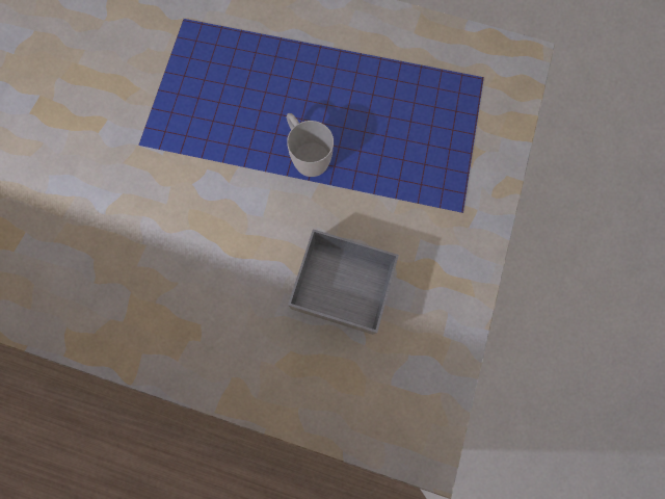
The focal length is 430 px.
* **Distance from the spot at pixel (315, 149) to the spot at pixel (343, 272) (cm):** 22.6 cm
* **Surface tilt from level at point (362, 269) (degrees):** 0 deg
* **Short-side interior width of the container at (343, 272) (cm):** 11.6 cm
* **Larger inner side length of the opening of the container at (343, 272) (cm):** 13.2 cm
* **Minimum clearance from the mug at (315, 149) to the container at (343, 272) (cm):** 10.7 cm
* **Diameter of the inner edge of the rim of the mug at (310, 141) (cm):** 7.2 cm
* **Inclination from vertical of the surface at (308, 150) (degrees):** 89 deg
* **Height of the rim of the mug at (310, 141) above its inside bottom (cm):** 6.3 cm
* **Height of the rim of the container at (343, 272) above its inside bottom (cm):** 6.2 cm
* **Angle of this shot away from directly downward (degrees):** 14 deg
